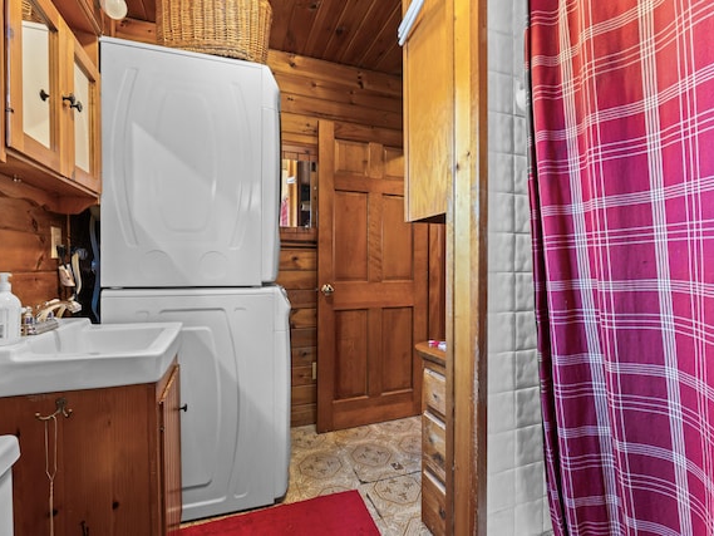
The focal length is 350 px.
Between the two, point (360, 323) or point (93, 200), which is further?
point (360, 323)

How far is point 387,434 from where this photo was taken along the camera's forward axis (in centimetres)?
237

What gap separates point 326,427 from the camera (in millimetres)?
2369

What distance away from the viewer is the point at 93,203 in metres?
1.36

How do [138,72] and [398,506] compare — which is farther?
[398,506]

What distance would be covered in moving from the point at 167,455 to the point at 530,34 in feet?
5.17

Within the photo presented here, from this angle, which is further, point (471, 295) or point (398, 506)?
point (398, 506)

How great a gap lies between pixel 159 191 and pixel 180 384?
32.1 inches

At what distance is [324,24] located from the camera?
6.91ft

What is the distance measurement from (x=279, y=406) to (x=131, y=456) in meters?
0.73

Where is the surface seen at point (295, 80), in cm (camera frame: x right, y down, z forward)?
(-43, -128, 237)

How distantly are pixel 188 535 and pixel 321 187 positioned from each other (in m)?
1.96

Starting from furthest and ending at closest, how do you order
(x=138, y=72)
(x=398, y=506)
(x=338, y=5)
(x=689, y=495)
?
(x=338, y=5) → (x=398, y=506) → (x=138, y=72) → (x=689, y=495)

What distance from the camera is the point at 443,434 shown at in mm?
1316

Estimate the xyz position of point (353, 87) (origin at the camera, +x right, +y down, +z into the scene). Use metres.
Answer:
(-0.03, -1.32, 2.53)

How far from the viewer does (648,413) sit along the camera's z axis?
710 millimetres

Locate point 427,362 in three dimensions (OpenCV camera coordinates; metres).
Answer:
(0.29, 0.39, 1.44)

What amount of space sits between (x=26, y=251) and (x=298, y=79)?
1870mm

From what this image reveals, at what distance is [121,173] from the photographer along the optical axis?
4.61ft

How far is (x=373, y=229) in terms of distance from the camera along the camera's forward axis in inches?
99.5

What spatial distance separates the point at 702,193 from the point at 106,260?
70.6 inches

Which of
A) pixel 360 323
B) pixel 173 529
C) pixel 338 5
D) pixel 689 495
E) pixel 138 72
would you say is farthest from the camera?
pixel 360 323

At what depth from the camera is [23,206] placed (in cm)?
119
